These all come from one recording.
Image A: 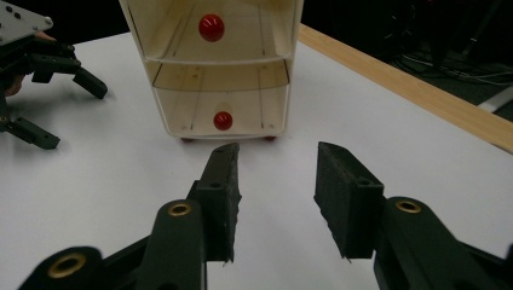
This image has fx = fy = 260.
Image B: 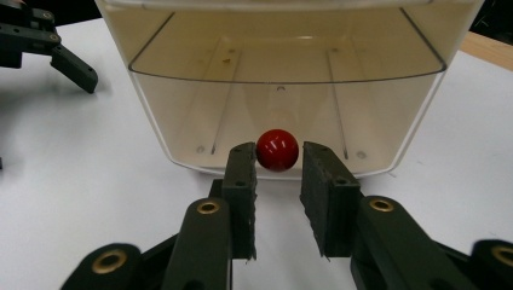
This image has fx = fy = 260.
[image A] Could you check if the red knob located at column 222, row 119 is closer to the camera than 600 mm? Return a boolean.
true
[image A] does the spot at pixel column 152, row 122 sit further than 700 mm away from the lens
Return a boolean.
false
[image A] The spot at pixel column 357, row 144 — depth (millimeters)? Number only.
293
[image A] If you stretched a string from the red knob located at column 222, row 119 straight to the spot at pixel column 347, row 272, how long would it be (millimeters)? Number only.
168
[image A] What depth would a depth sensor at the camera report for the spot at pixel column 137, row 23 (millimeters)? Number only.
195
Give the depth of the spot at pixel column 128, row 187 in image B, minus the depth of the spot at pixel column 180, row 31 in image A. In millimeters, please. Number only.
-38
